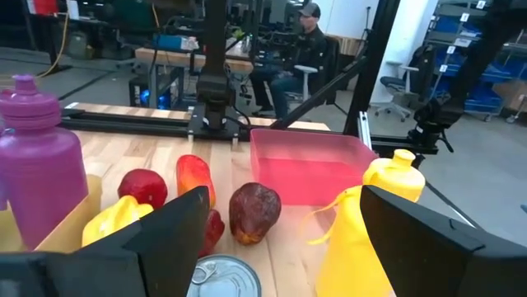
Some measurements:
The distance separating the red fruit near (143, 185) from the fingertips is 32.0cm.
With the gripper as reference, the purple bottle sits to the left.
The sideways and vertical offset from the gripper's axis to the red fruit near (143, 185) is 18.1cm left and 11.7cm down.
